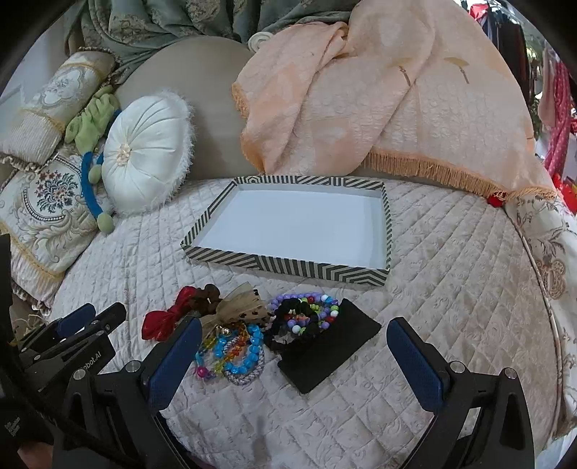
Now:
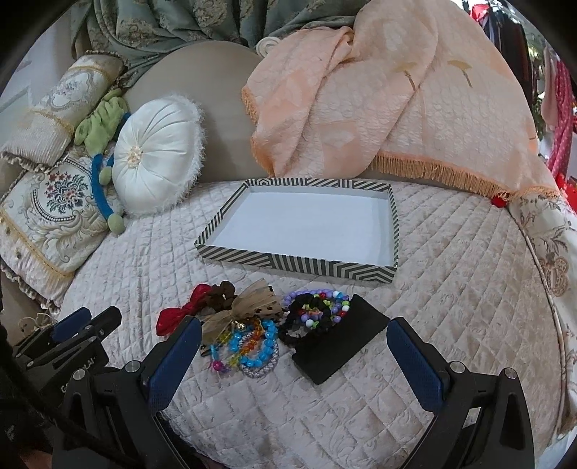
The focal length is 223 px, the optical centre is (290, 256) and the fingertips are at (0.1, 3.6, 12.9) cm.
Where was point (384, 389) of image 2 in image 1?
[374, 397]
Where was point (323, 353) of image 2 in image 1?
[310, 361]
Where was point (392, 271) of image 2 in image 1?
[384, 274]
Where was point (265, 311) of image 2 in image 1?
[250, 316]
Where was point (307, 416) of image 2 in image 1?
[293, 425]
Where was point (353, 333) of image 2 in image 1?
[343, 339]
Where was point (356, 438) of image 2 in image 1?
[344, 448]
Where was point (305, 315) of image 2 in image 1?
[292, 320]
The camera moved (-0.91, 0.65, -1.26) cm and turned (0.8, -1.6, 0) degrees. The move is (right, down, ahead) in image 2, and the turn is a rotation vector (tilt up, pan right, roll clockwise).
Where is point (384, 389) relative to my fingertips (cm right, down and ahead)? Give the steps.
Match in image 1: (374, 397)
Lens distortion: too large to triangulate
Estimated depth ≈ 19.4 cm
Right of the camera ≈ 10.2 cm
Down from the camera ≈ 14.4 cm
Offset = (right, down, depth) - fingertips = (10.2, 14.4, 19.4) - (0.1, 3.6, 12.9) = (10.1, 10.8, 6.5) cm
Would closing now pinch that exact spot? no
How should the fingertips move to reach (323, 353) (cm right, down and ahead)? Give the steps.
Match in image 1: (310, 361)
Lens distortion: too large to triangulate
Estimated depth ≈ 21.2 cm
Right of the camera ≈ 3.4 cm
Down from the camera ≈ 10.0 cm
Offset = (right, down, depth) - fingertips = (3.4, 10.0, 21.2) - (0.1, 3.6, 12.9) = (3.3, 6.4, 8.3) cm
Would closing now pinch that exact spot? no
